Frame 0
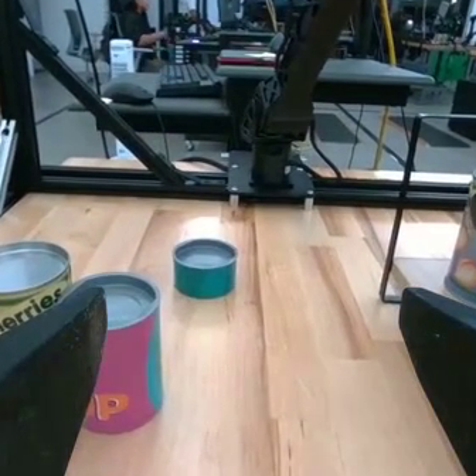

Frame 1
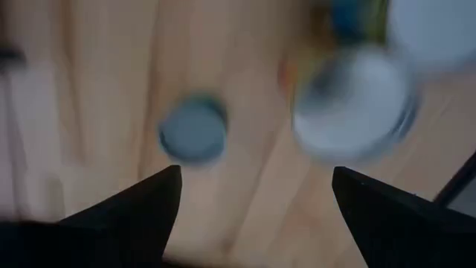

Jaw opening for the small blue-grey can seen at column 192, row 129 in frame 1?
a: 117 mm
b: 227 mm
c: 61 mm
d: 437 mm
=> c
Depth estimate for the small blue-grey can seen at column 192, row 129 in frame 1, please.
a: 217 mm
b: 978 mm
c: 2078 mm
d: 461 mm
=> a
